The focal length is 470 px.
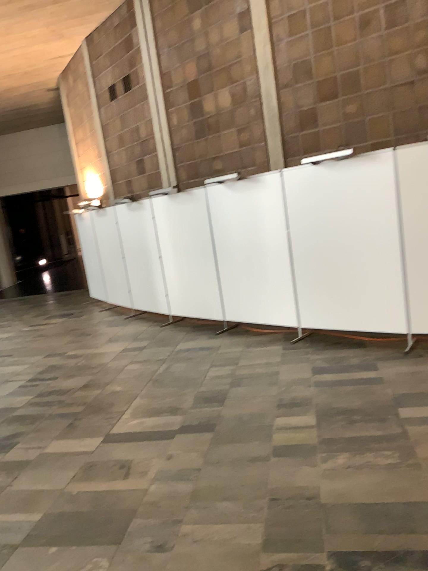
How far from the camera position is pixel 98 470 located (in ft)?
10.8

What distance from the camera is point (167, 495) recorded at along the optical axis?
113 inches

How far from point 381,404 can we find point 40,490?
8.30ft

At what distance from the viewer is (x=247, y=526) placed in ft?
8.22

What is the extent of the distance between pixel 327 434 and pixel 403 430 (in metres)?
0.50

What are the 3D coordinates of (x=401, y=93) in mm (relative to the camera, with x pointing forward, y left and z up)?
(4637, -1844, 1816)

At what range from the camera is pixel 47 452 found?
144 inches

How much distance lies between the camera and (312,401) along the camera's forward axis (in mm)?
3855

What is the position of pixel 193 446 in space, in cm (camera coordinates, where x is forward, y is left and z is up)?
(343, 14, -121)

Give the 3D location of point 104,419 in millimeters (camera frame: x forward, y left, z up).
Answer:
(4133, 944, -1222)

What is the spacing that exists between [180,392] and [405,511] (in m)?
2.44

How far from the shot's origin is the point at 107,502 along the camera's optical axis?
2.90 meters

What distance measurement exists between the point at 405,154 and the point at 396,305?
4.84ft

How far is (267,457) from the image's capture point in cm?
313

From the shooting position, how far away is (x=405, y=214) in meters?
4.50

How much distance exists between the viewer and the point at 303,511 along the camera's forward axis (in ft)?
8.36
